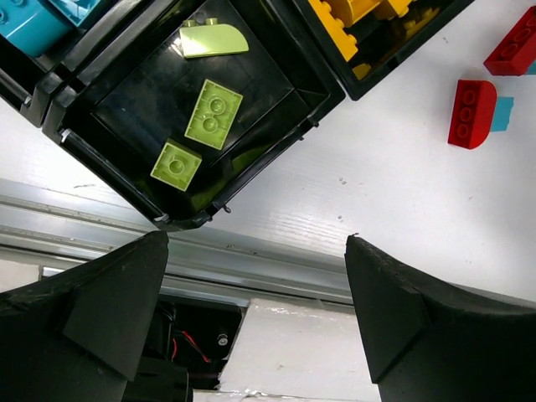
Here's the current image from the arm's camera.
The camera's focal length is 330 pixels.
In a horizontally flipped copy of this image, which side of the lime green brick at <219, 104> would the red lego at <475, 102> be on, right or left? Left.
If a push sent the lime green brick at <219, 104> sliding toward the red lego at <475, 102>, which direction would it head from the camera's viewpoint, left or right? Right.
